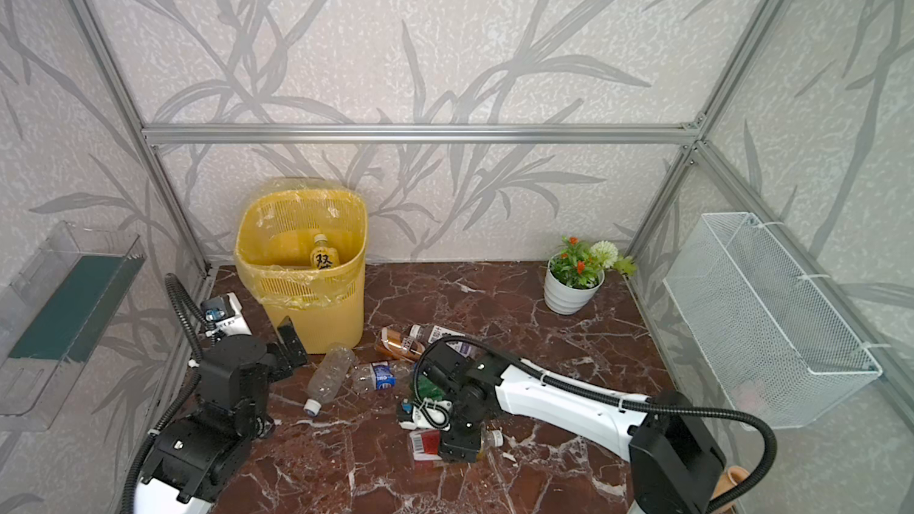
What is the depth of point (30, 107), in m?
0.70
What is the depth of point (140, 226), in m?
0.99
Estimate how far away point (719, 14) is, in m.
0.81
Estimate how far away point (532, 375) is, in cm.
58.5
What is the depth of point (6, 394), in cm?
61.6
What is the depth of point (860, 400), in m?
0.66
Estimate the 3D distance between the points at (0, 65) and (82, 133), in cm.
17.5
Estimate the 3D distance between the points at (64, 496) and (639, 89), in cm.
132.3
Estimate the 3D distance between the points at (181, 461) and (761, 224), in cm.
96.7
